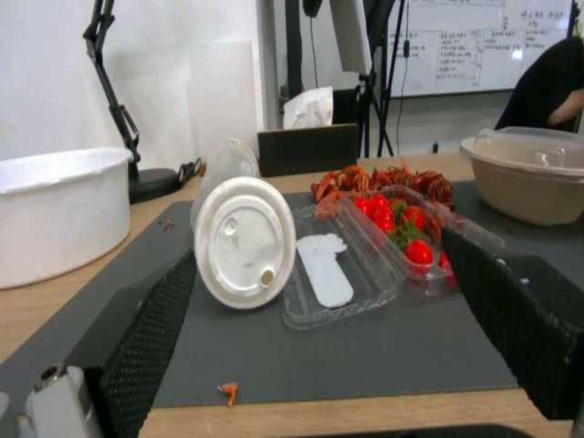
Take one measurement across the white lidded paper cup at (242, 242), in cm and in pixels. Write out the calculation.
True span ~ 9.0 cm
Edges: (194, 245), (295, 240)
Span in pixels = sqrt((295 - 194)**2 + (245 - 240)**2) = 101 px
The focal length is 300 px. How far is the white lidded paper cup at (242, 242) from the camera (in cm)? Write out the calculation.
Depth = focal length * true span / span in pixels = 300 * 9.0 / 101 = 26.7 cm
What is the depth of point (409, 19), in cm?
226.4
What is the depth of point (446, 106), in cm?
268.7
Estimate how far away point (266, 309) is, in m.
0.279
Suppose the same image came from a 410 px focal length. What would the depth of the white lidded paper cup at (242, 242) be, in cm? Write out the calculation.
Depth = focal length * true span / span in pixels = 410 * 9.0 / 101 = 36.5 cm
